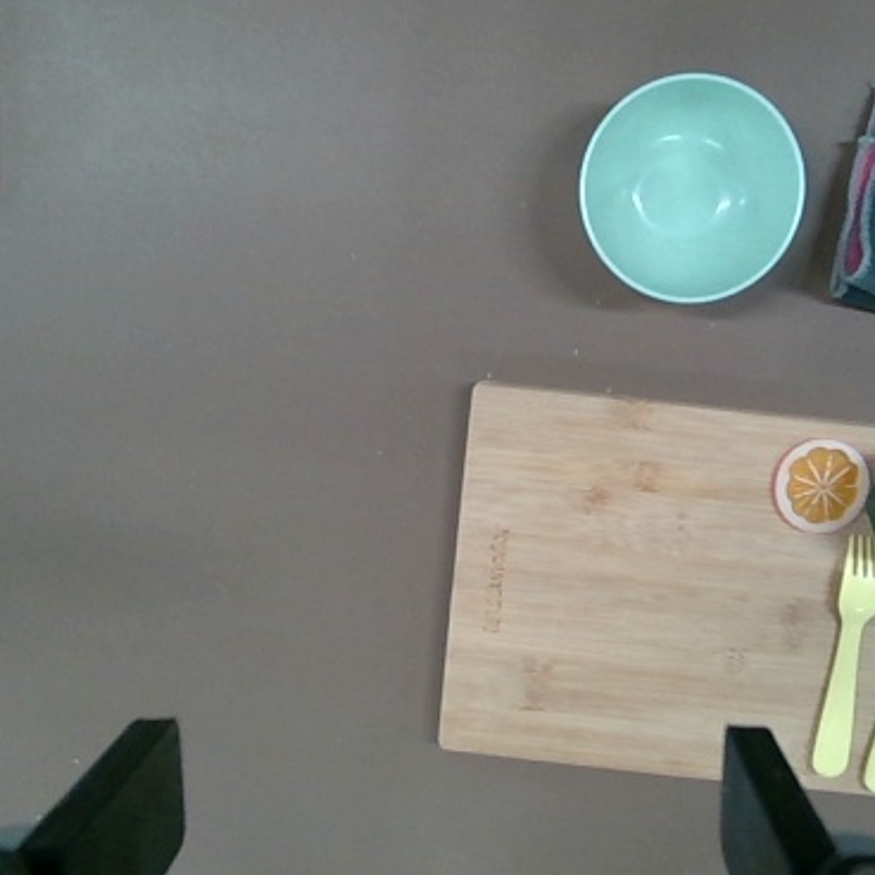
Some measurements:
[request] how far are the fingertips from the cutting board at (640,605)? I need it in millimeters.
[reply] ~418 millimeters
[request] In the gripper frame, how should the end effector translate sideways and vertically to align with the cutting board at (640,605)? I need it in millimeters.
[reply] 88 millimeters right, then 106 millimeters down
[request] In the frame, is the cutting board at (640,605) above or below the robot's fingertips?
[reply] above
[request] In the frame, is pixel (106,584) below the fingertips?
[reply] no
